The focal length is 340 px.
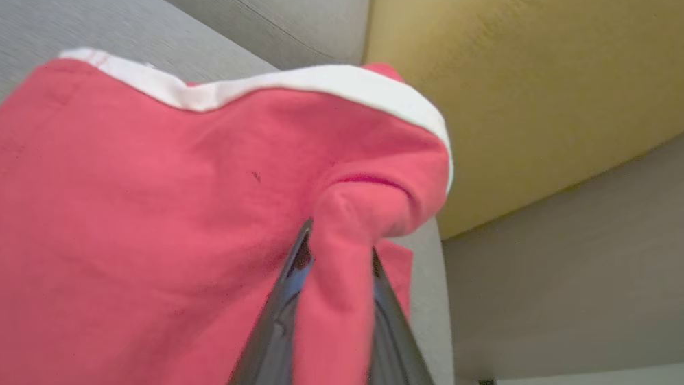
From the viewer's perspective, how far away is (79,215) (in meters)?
0.13

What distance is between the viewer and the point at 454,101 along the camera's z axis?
392 mm

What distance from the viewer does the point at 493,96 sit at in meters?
0.38

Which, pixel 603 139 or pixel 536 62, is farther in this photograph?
pixel 603 139

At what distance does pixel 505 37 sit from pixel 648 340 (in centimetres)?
41.8

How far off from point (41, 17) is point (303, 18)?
0.29 meters

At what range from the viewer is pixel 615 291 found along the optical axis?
41.5 centimetres

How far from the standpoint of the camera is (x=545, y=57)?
338 mm

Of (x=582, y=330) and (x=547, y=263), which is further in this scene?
(x=547, y=263)

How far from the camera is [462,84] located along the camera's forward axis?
14.88 inches

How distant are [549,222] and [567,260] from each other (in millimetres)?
66

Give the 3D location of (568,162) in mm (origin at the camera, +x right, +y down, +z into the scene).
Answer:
(286, -38, 435)

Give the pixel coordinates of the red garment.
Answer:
[129, 214]

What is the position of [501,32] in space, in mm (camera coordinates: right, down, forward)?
(157, -158, 339)

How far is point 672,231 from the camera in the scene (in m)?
0.39

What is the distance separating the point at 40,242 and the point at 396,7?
561 millimetres

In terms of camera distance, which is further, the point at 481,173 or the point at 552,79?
the point at 481,173

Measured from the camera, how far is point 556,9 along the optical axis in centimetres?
31.2
